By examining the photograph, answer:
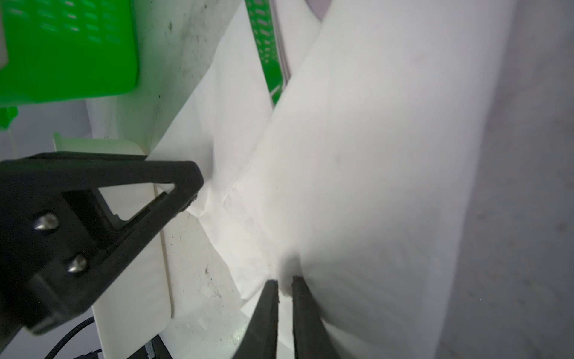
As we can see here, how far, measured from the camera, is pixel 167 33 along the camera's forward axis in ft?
0.48

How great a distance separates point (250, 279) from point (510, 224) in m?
0.12

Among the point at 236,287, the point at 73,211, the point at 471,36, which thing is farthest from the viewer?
the point at 236,287

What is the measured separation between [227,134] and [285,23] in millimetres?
56

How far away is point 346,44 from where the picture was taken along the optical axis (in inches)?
2.49

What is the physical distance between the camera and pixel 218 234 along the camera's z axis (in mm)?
137

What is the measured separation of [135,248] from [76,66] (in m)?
0.15

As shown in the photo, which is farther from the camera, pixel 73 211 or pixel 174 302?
pixel 174 302

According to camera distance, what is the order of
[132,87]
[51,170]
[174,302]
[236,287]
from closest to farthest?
[51,170] → [236,287] → [132,87] → [174,302]

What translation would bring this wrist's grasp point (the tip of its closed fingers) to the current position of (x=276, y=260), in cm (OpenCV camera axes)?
(-0.3, -0.9, 0.8)

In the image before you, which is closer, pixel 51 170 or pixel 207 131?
pixel 51 170

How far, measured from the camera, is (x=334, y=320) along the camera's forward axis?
3.30 inches

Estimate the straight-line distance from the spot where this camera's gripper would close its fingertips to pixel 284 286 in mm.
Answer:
7

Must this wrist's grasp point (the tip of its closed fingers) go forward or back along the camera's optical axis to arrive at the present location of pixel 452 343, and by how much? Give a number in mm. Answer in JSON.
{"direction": "back", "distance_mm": 33}

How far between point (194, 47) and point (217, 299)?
173mm

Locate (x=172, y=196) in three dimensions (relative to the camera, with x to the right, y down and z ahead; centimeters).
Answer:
(-6.0, 1.2, 10.9)

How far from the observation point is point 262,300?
0.255ft

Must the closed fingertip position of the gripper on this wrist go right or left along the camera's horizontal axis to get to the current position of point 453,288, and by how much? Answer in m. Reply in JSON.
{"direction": "right", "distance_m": 0.051}

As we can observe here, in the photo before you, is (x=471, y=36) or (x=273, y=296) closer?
(x=471, y=36)

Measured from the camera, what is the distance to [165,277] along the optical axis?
0.23 m

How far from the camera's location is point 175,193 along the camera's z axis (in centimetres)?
10.9

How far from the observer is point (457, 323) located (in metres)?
0.06

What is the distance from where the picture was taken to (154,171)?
0.10 metres

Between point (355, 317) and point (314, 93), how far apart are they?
0.08 m

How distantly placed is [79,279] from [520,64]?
0.529ft

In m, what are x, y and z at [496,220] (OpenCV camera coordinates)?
(0.054, 0.011, 0.051)

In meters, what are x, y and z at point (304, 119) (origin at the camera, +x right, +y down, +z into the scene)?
(0.008, -0.019, 0.075)
